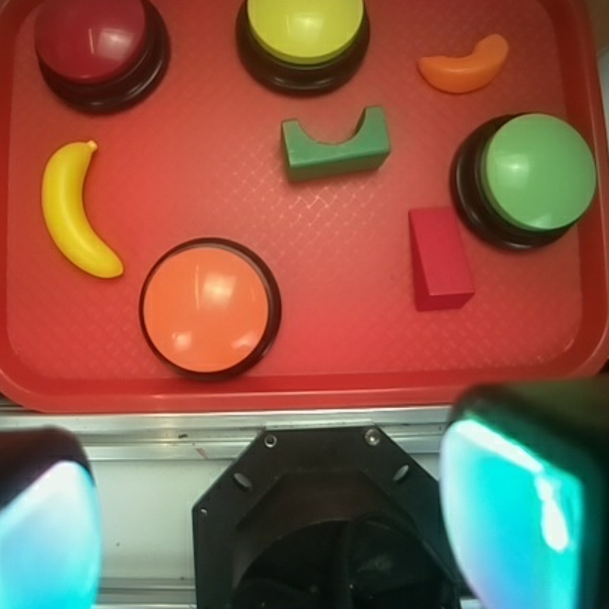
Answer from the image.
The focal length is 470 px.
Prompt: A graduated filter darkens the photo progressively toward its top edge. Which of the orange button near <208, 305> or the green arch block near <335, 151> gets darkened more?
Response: the green arch block

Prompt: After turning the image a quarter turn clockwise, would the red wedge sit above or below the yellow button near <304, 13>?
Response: below

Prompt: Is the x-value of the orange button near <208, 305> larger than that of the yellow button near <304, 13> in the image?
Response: no

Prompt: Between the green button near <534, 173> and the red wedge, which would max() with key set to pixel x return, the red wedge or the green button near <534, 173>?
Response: the green button

